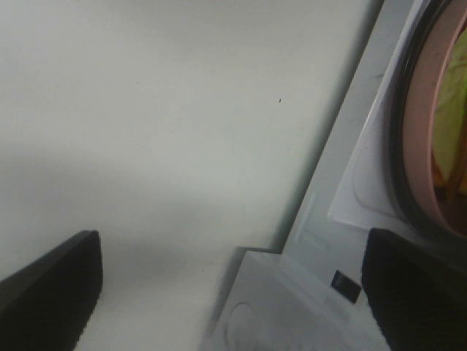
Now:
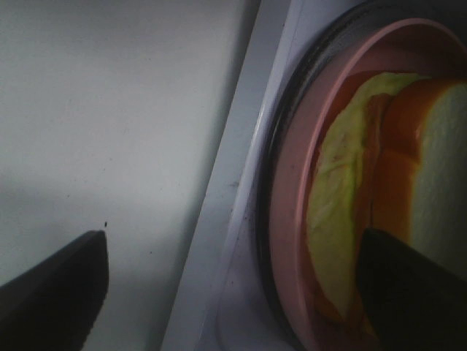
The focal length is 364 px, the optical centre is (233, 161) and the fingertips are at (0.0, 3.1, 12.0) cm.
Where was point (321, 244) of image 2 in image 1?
[440, 123]
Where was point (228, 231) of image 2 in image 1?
[371, 109]
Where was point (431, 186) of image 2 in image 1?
out of view
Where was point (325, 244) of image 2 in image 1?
[442, 124]
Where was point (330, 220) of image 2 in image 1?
[449, 105]
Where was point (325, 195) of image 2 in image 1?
[449, 85]
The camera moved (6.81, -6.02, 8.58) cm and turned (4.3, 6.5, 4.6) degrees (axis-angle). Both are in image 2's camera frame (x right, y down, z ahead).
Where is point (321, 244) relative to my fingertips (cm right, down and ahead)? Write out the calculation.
Match in image 1: (440, 123)
Lens distortion: small
Corrected for the turn = (440, 123) rotated by (-4.3, -6.5, -4.6) degrees = (385, 138)
Disparity in y = 138 - 244 = -106 px
Pixels from centre = 138 - 161 = -23 px
Depth = (focal length · move down - pixels from centre · move ahead) / disparity = (364 · (-6.02) - (-23) · 8.58) / (-106) = (-2191.28 - (-197.34)) / (-106) = -1993.94 / (-106) = 18.8 cm
Right of the camera = (x - centre x) · depth / focal length = (321 - 233) · 18.8 / 364 = 4.5 cm
Down from the camera = (y - centre y) · depth / focal length = (244 - 161) · 18.8 / 364 = 4.3 cm
Offset = (right, down, depth) - fingertips = (4.5, 4.3, 18.8) - (0.0, 3.1, 12.0) = (4.5, 1.2, 6.8) cm
Is that point where the fingertips would close? no
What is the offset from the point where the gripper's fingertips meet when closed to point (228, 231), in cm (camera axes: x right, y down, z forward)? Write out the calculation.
Match in image 1: (371, 109)
Lens distortion: small
Corrected for the turn = (371, 109) rotated by (-4.3, -6.5, -4.6) degrees = (321, 129)
Disparity in y = 129 - 231 = -102 px
Pixels from centre = 129 - 161 = -32 px
Depth = (focal length · move down - pixels from centre · move ahead) / disparity = (364 · (-6.02) - (-32) · 8.58) / (-102) = (-2191.28 - (-274.56)) / (-102) = -1916.72 / (-102) = 18.8 cm
Right of the camera = (x - centre x) · depth / focal length = (228 - 233) · 18.8 / 364 = -0.3 cm
Down from the camera = (y - centre y) · depth / focal length = (231 - 161) · 18.8 / 364 = 3.6 cm
Offset = (right, down, depth) - fingertips = (-0.3, 3.6, 18.8) - (0.0, 3.1, 12.0) = (-0.3, 0.5, 6.8) cm
Is that point where the fingertips would close? no
